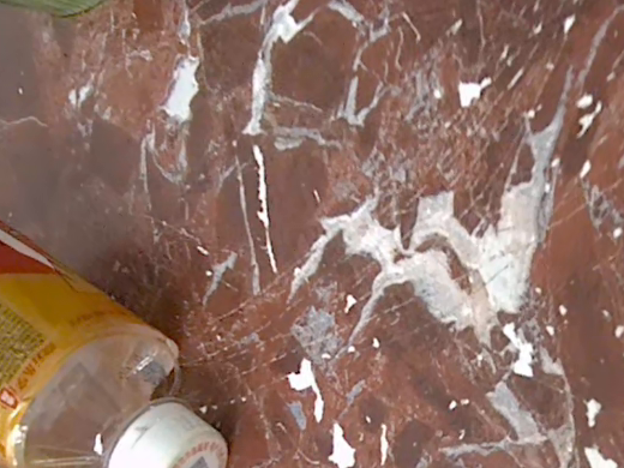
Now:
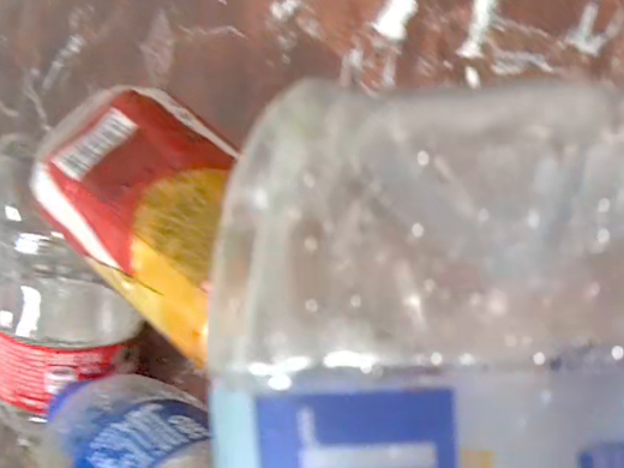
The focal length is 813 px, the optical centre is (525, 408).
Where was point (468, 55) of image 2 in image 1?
[252, 133]
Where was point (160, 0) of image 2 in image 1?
out of view
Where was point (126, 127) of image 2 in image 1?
out of view
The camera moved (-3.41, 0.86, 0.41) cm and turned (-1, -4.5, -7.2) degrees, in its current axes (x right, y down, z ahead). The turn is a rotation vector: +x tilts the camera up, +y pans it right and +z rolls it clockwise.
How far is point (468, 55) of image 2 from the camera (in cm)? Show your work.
Match in image 1: (252, 133)
Lens distortion: small, but non-square pixels can throw off triangulation
Depth ≈ 23.7 cm
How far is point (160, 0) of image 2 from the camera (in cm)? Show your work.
Match in image 1: out of view, so can't triangulate
Depth ≈ 36.2 cm
